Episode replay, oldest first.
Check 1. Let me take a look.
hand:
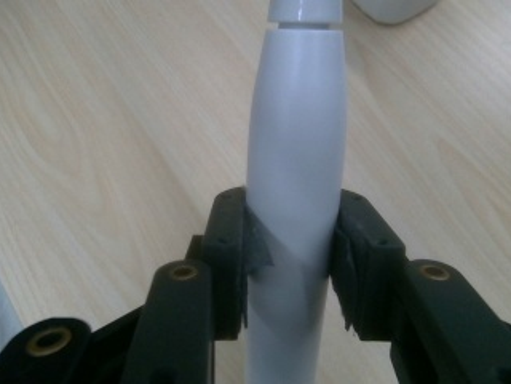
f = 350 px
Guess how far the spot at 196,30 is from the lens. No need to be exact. 24 cm
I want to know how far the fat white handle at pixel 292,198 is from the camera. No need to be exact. 8 cm
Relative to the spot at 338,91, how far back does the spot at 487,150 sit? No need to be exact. 14 cm
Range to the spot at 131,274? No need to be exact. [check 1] 19 cm
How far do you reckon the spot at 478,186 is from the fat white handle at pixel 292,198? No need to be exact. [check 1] 18 cm
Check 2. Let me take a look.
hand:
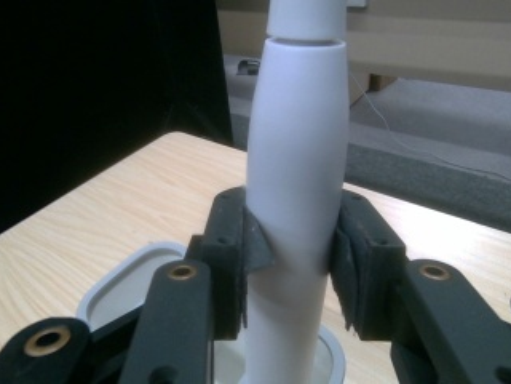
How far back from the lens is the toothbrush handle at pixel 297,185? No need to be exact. 8 cm
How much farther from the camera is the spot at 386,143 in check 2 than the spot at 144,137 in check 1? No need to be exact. 156 cm
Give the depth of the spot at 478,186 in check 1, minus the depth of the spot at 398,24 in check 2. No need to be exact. -121 cm
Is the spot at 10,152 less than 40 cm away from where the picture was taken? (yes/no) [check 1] yes
